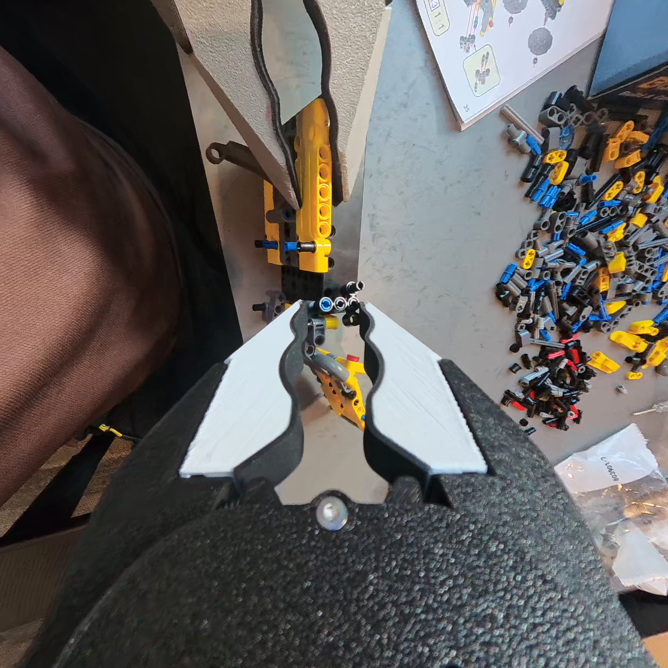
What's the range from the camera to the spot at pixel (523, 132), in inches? Roughly 7.6 inches.
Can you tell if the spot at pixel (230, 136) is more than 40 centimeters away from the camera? No
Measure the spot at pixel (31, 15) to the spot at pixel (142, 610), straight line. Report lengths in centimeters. My estimate is 39.4 centimeters.
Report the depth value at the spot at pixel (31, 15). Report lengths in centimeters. Depth: 21.6 centimeters.
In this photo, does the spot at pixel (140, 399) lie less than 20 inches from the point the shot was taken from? Yes
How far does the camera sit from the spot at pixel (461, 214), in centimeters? About 21.3 centimeters.
